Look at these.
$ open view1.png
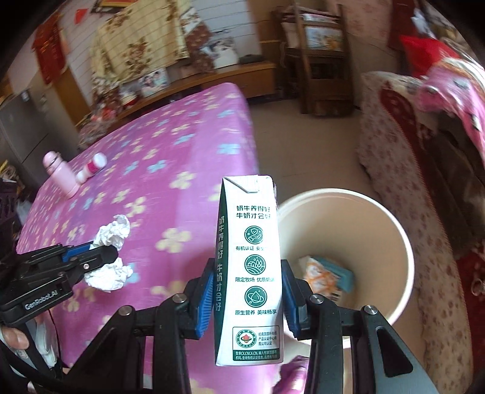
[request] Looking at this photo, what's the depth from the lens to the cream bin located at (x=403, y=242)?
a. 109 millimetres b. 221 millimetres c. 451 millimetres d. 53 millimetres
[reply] b.
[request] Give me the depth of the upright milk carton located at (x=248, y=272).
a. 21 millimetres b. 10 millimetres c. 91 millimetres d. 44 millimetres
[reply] c.
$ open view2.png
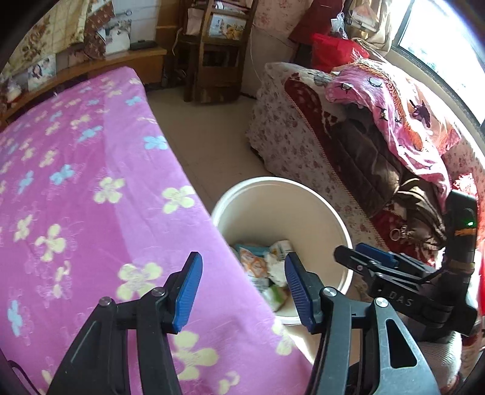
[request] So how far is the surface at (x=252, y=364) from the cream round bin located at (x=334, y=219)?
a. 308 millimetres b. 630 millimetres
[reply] a.
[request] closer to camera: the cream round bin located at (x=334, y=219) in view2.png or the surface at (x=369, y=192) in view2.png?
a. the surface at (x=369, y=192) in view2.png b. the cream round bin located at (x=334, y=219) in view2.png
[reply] b.
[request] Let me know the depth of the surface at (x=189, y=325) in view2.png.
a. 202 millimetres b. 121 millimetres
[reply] b.
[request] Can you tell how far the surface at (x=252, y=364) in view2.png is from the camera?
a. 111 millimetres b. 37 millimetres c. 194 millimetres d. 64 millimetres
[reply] a.
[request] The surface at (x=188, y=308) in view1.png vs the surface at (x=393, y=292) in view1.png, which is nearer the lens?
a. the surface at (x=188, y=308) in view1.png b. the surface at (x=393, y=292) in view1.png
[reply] a.
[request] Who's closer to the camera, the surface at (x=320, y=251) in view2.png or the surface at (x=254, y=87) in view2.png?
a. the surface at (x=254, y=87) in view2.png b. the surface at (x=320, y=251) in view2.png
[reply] b.
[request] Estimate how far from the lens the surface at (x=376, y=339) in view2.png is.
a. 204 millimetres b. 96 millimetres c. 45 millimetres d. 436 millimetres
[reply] c.
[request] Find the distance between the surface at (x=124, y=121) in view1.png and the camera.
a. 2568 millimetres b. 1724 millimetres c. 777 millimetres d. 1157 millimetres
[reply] d.
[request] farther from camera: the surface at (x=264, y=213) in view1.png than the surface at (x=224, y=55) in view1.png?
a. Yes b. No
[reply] b.
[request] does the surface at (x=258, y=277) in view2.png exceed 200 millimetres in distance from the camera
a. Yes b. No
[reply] a.
